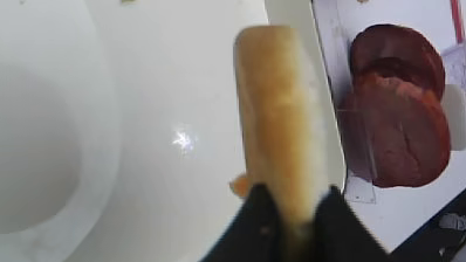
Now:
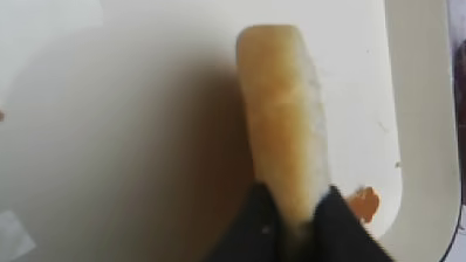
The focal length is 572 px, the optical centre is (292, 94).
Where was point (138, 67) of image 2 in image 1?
[38, 71]
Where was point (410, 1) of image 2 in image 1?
[285, 10]
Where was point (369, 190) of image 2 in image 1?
hidden
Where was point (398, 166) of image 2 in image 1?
hidden
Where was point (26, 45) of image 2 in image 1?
out of view
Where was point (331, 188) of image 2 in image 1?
on the gripper
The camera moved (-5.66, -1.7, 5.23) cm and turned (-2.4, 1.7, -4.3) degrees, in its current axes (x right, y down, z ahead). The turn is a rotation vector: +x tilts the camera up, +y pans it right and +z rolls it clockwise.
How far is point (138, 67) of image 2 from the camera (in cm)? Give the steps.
Same point in image 1: (38, 71)
Lens distortion: small
With the camera's turn undone = (38, 71) rotated by (2.4, -1.7, 4.3) degrees = (20, 27)
Disparity in x = 20 − 138 = -118 px
Pixels from centre = 20 − 292 = -272 px
Depth = (focal length × move right − pixels from centre × move ahead) / disparity = (572 × (-5.66) − (-272) × 5.23) / (-118) = (-3237.52 − (-1422.56)) / (-118) = -1814.96 / (-118) = 15.4 cm
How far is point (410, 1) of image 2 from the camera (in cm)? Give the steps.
Same point in image 1: (285, 10)
Lens distortion: small
With the camera's turn undone = (285, 10) rotated by (2.4, -1.7, 4.3) degrees = (275, -16)
Disparity in x = 275 − 410 = -135 px
Pixels from centre = 275 − 292 = -17 px
Depth = (focal length × move right − pixels from centre × move ahead) / disparity = (572 × (-5.66) − (-17) × 5.23) / (-135) = (-3237.52 − (-88.91)) / (-135) = -3148.61 / (-135) = 23.3 cm
